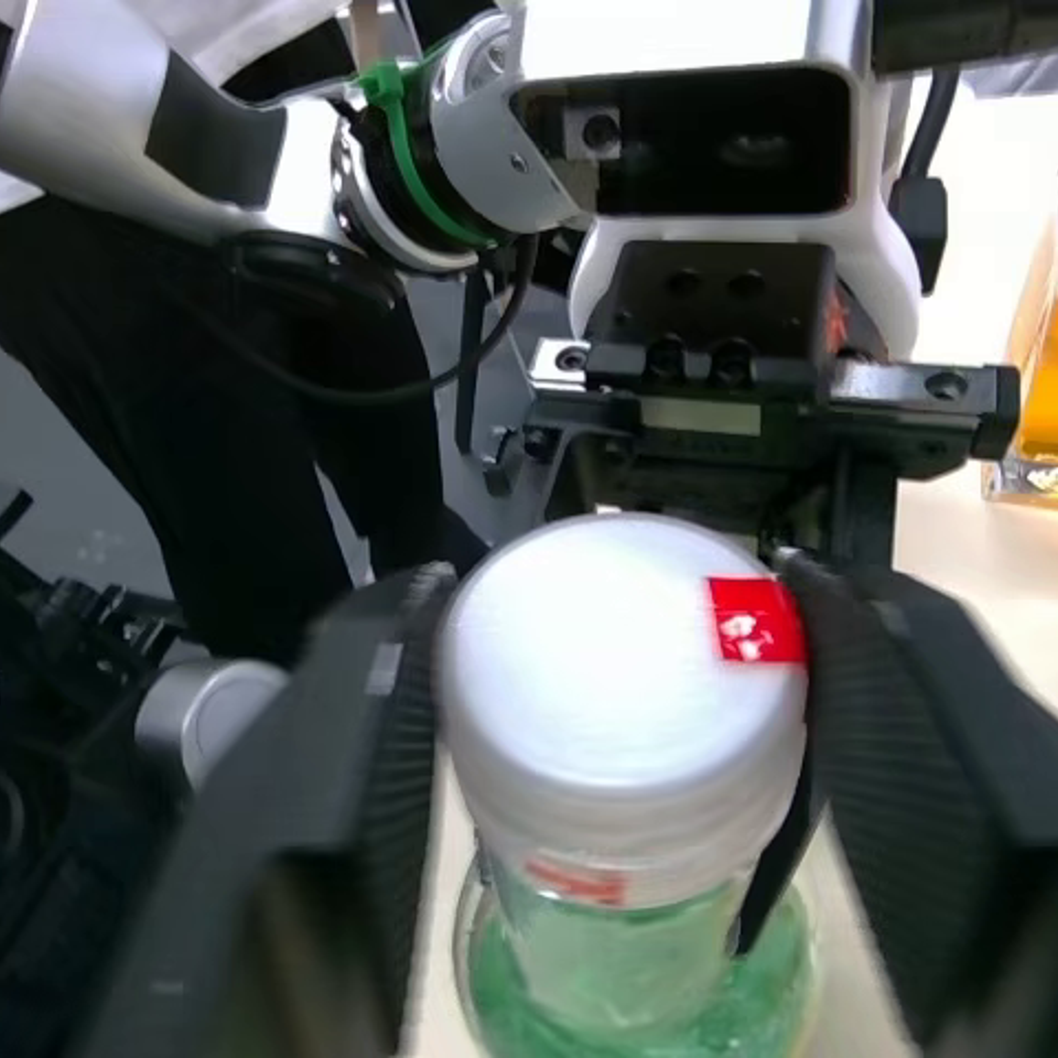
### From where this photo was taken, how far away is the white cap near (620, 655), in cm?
I'd say 8.6 centimeters.

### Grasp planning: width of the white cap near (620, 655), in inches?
I'd say 1.4 inches.

